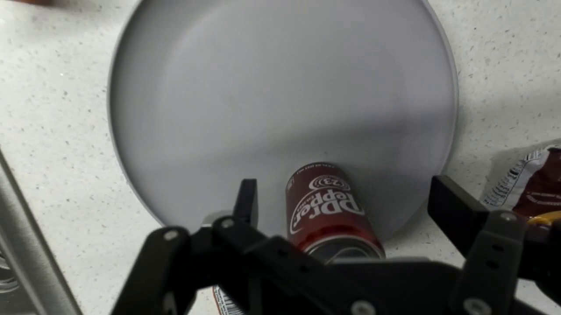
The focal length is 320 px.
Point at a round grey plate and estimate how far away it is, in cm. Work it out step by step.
Position in the image: (265, 85)
Endpoints: (110, 120), (455, 120)
Apparent size = 455 − 110 = 345 px
Real size ≈ 26.6 cm
Depth = focal length × real size / apparent size = 320 × 26.6 / 345 = 24.7 cm
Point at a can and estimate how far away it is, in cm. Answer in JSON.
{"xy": [330, 232], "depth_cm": 17.4}
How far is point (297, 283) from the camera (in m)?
0.078
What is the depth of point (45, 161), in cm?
27.4
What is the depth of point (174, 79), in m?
0.247
